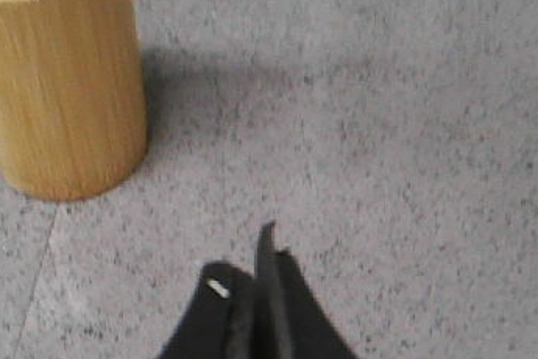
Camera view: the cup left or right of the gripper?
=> left
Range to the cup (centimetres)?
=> 30.5cm
